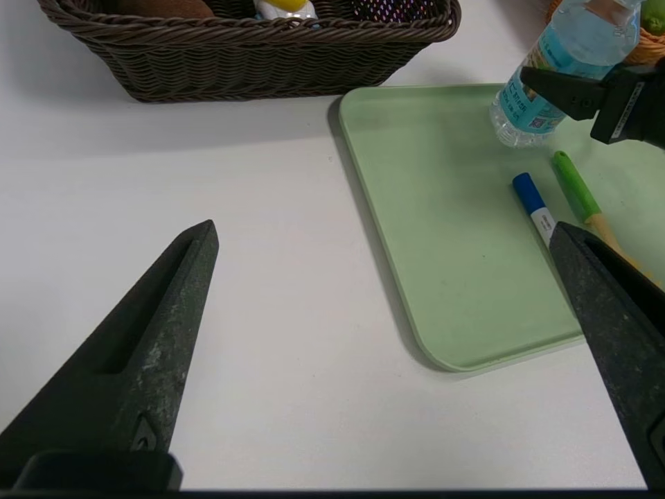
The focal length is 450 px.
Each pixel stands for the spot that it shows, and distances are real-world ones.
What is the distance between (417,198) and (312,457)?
0.221 m

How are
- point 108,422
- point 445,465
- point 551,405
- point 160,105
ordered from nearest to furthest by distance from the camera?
point 108,422
point 445,465
point 551,405
point 160,105

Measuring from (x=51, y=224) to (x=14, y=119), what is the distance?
0.100m

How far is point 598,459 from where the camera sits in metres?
0.316

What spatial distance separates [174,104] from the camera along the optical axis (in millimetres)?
381

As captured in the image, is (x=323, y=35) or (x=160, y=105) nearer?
(x=323, y=35)

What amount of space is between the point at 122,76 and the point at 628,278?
1.181 feet

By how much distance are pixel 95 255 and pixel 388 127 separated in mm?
267

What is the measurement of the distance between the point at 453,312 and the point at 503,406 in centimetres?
7.6

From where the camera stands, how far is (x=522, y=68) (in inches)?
14.87

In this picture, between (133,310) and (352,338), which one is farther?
(352,338)

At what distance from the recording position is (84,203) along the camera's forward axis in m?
0.325

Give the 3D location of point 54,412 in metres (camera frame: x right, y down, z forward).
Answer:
(-0.040, 0.024, 0.066)

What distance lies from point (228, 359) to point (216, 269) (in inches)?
2.57

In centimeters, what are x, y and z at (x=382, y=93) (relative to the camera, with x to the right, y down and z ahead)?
(4.8, -14.9, 42.4)

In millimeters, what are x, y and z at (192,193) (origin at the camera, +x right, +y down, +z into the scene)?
(-107, -43, 346)

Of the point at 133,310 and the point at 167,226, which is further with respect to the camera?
the point at 167,226

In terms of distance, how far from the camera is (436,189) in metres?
0.393

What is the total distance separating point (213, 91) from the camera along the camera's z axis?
0.373 m

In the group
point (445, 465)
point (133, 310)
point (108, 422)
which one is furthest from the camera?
point (445, 465)

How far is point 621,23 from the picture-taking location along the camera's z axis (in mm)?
326

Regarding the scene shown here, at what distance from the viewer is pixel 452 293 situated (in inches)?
13.76

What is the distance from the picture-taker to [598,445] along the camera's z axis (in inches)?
12.61
